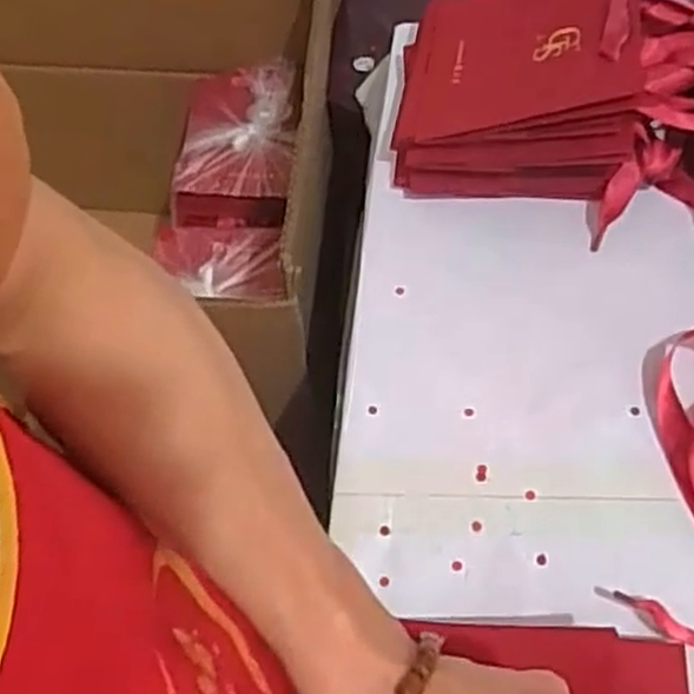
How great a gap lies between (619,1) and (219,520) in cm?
40.5

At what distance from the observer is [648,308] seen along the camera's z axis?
0.51 metres

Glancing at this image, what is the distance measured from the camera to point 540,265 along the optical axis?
20.94 inches

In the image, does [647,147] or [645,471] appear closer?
[645,471]

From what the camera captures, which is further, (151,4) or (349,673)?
(151,4)

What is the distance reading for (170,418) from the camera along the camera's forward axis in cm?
31.0

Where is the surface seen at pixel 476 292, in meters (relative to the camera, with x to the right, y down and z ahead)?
(0.079, -0.033, 0.527)

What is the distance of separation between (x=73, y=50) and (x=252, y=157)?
233 mm

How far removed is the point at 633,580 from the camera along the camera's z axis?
431 millimetres

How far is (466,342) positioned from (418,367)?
3.2 centimetres

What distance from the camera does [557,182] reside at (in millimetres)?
548

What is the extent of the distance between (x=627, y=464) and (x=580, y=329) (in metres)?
0.09

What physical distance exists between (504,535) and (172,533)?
197 mm

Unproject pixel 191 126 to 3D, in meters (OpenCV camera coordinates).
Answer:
(-0.152, -0.217, 0.855)

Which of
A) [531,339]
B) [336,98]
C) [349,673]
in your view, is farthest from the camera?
[336,98]

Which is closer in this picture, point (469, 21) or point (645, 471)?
point (645, 471)

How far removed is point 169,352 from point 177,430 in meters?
0.03

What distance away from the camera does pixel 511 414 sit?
0.48m

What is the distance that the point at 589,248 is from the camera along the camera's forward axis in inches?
21.07

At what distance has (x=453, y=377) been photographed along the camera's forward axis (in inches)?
19.61

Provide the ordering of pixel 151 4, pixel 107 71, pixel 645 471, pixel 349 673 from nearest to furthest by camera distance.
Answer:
pixel 349 673, pixel 645 471, pixel 151 4, pixel 107 71

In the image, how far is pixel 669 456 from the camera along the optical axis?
45.9 cm

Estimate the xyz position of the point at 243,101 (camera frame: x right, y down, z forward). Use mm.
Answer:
(-105, -249, 877)
